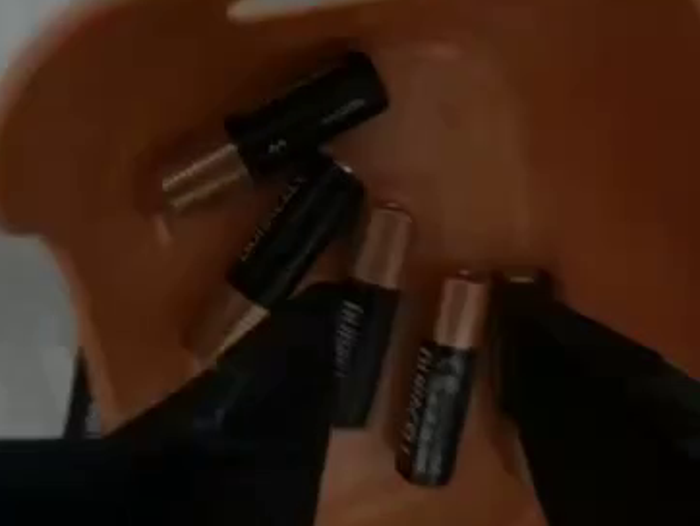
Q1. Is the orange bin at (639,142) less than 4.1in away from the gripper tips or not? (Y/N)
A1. Y

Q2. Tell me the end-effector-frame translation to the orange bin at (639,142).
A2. right: 1.6in; up: 1.0in; forward: 0.5in

